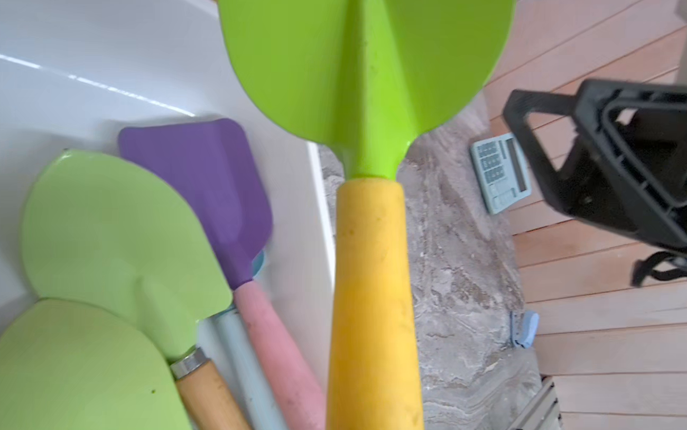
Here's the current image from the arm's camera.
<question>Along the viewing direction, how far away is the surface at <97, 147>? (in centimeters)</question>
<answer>Somewhere near 20.7 centimeters.</answer>
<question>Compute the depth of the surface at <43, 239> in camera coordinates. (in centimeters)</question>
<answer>The surface at <43, 239> sits about 17.1 centimeters away.</answer>
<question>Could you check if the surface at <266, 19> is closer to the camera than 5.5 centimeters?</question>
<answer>no</answer>
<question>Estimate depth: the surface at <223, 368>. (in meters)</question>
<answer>0.210 meters, roughly.</answer>
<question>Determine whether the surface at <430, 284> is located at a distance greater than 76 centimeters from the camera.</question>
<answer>no</answer>
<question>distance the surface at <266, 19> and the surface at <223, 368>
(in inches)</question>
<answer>About 7.1 inches, straight-line.</answer>
